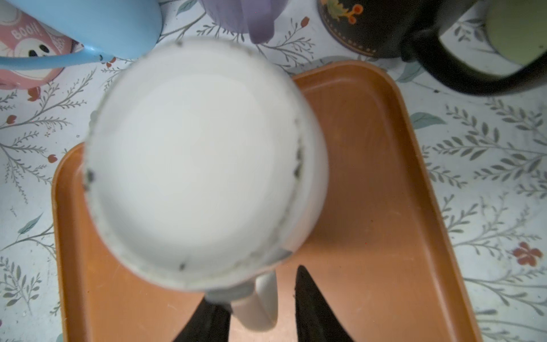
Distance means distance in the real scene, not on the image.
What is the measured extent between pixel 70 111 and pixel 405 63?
11.19 inches

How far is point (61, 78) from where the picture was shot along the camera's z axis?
18.1cm

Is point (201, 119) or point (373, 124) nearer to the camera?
point (201, 119)

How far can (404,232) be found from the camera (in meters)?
0.127

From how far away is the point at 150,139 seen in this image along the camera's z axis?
0.047 meters

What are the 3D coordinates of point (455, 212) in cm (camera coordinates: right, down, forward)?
(12.8, 2.9, 12.8)

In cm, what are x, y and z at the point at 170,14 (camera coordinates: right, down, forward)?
(-8.3, -12.7, 17.1)

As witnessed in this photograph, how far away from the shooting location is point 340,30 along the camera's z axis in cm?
13.6

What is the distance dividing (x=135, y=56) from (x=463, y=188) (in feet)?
0.887

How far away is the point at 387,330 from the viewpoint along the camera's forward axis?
12.3cm

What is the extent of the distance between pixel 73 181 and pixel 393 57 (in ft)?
0.886

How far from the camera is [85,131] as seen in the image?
17.2cm

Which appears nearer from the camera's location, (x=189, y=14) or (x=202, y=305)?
(x=202, y=305)

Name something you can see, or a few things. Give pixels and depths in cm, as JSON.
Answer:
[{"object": "white mug", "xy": [192, 165], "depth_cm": 4.4}]

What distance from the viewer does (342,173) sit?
0.136m

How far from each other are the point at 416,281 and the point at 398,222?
3.6 cm

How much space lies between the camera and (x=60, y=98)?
178mm

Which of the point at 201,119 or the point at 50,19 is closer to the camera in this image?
the point at 201,119
